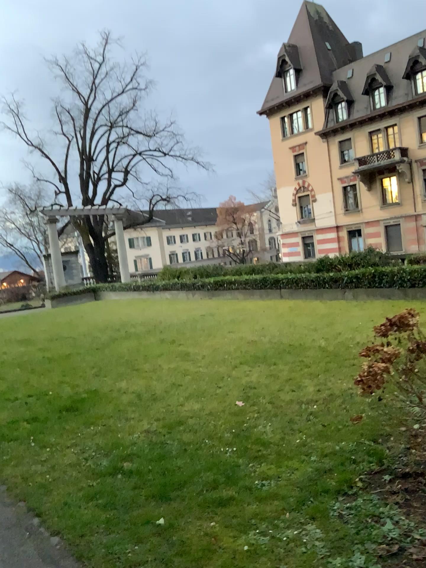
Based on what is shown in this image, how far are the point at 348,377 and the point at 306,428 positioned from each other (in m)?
1.34

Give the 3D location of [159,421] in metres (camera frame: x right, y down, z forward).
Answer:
(-0.49, 1.35, 4.43)

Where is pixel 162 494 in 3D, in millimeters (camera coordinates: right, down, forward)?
(-324, 1407, 3066)

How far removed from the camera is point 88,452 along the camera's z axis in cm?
389

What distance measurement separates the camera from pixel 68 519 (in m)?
2.90

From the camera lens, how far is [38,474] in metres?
3.62

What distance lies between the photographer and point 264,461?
131 inches

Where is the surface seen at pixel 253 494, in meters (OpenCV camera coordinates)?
(0.25, 1.33, 2.89)

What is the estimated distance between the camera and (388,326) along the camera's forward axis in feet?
10.1

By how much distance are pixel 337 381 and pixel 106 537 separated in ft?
9.47

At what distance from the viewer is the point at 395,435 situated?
291 centimetres

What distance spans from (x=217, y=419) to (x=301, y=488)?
4.92 feet

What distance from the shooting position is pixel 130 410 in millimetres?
4840

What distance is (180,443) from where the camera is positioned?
3.85 meters

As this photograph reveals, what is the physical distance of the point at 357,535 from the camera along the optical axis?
7.83 feet
